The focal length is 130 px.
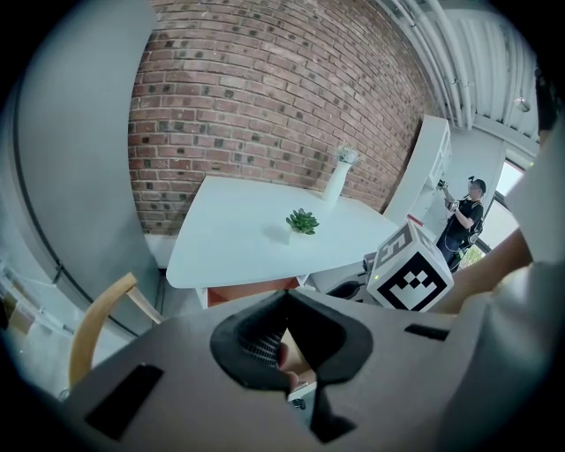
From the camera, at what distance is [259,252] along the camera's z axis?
27.4 cm

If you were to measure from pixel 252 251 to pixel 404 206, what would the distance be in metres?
1.66

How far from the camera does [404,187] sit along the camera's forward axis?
113.8 cm

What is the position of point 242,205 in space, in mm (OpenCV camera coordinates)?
(-141, -66, 436)

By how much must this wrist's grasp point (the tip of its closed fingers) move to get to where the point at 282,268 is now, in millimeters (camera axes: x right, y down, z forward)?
(-10, 33, 146)

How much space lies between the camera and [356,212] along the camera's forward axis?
76.3cm

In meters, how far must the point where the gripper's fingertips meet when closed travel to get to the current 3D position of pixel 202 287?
0.16

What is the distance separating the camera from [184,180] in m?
0.58

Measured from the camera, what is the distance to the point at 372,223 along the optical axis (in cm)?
67.6

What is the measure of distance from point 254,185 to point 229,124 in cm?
33.1

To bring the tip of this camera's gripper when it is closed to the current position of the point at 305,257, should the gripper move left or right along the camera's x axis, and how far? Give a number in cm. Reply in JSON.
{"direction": "right", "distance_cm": 4.1}

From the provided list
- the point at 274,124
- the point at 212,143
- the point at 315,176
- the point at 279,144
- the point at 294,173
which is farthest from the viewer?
the point at 315,176

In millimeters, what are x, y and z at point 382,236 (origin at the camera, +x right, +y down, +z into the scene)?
(485, 56, 569)

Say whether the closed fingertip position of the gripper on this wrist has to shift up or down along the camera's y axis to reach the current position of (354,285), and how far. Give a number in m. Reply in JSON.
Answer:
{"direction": "down", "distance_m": 0.038}

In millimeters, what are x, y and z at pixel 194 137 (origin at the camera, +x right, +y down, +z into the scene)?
(-420, -413, 491)

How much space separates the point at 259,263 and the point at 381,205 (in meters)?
1.68

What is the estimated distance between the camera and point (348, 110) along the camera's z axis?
654mm

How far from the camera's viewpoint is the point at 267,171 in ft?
2.38

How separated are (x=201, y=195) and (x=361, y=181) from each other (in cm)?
118.2

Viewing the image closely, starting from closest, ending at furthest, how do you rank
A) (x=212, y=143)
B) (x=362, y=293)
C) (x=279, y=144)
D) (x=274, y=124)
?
(x=362, y=293), (x=212, y=143), (x=274, y=124), (x=279, y=144)

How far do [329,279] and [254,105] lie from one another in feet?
4.11

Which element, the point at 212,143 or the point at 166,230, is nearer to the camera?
the point at 212,143

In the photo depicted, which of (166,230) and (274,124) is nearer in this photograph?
(274,124)

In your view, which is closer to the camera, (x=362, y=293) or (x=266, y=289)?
(x=362, y=293)

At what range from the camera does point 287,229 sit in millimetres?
384

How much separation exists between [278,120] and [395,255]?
757 millimetres

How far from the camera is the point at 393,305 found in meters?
0.09
